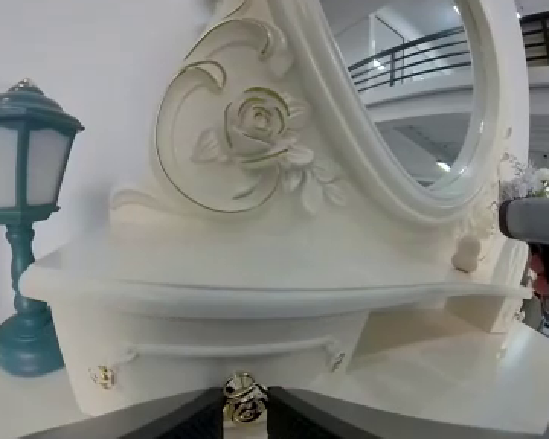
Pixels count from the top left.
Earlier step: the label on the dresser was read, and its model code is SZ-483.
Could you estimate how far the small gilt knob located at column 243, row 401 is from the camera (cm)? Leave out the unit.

8.5

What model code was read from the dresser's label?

SZ-483

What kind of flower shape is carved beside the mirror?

A rose

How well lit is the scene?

The scene is brightly lit, and the white furniture is easy to see.

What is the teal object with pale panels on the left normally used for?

Giving light

